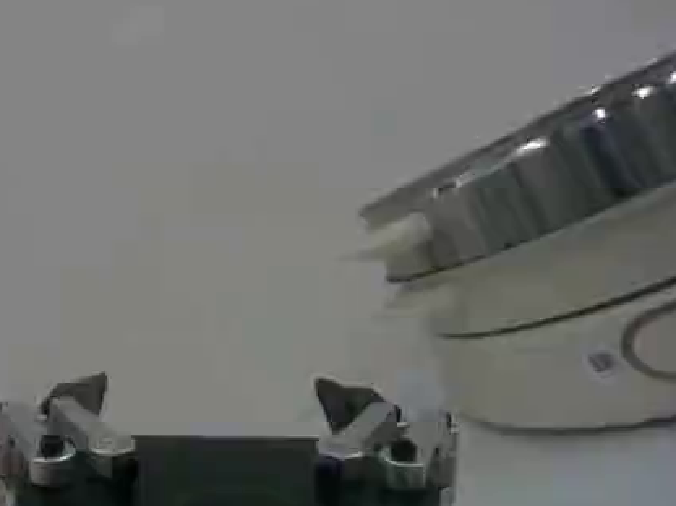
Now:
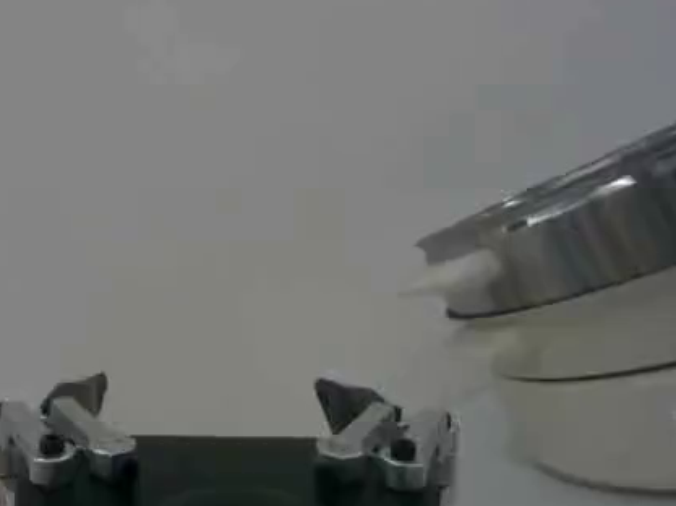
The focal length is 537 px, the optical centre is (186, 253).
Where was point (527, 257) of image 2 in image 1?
[455, 218]
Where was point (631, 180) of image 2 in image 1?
[544, 141]
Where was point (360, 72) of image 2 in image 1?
[306, 50]
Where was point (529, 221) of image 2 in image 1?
[457, 183]
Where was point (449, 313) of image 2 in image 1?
[389, 277]
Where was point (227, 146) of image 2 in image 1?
[177, 123]
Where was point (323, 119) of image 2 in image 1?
[271, 96]
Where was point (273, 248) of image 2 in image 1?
[224, 224]
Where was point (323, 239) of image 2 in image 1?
[273, 214]
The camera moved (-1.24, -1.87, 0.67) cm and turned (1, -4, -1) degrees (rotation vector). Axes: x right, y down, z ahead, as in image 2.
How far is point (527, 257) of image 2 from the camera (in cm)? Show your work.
In image 1: (455, 218)
Lens distortion: small
With the camera's turn undone = (455, 218) rotated by (-1, 4, 1) degrees = (504, 231)
Disparity in y = 231 - 257 = -26 px
Pixels from centre = 231 - 253 = -22 px
Depth = (focal length * move down - pixels from centre * move ahead) / disparity = (537 * (-1.87) - (-22) * 0.67) / (-26) = (-1004.19 - (-14.74)) / (-26) = -989.45 / (-26) = 38.1 cm
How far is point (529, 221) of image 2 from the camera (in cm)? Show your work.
In image 1: (457, 183)
Lens distortion: small
With the camera's turn undone = (457, 183) rotated by (-1, 4, 1) degrees = (506, 195)
Disparity in y = 195 - 221 = -26 px
Pixels from centre = 195 - 253 = -58 px
Depth = (focal length * move down - pixels from centre * move ahead) / disparity = (537 * (-1.87) - (-58) * 0.67) / (-26) = (-1004.19 - (-38.86)) / (-26) = -965.33 / (-26) = 37.1 cm
